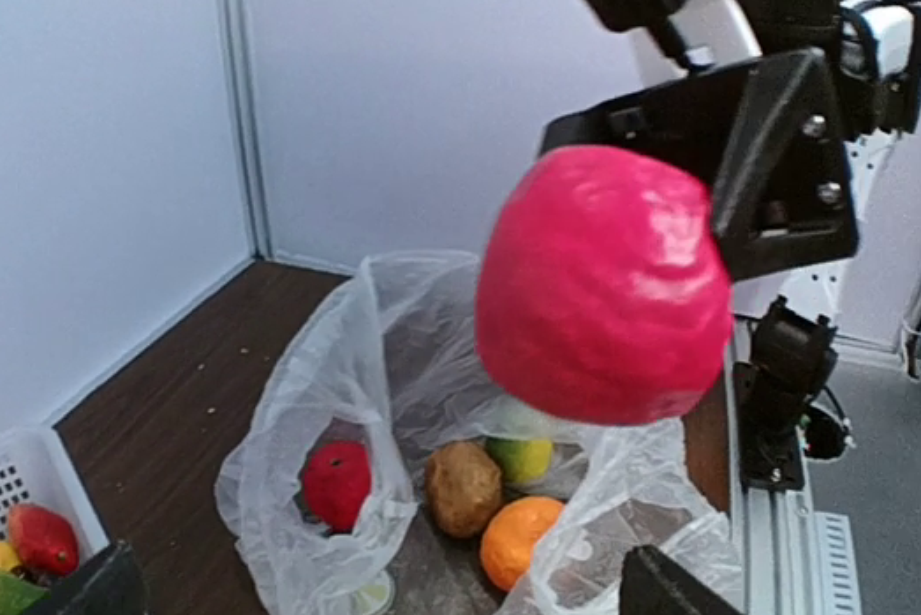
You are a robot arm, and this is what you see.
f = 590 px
Q1. A hand reaching in from which edge of the photo is more likely to knock the round red toy fruit at (604, 288), right or left?
a: left
b: right
A1. b

Q2. Scanning this photo from bottom to top, which do you reach first, the bumpy yellow-green fruit at (523, 459) or the round red toy fruit at (604, 288)?
a: the bumpy yellow-green fruit
b: the round red toy fruit
A2. a

Q3. If a flash went off at the camera, which object would its light reach first, the brown oval fruit at (460, 476) or the round red toy fruit at (604, 288)?
a: the brown oval fruit
b: the round red toy fruit
A3. b

Q4. Assuming identical actual sizes, which would cover more pixels: the bumpy yellow-green fruit at (523, 459) or the round red toy fruit at (604, 288)?
a: the bumpy yellow-green fruit
b: the round red toy fruit
A4. b

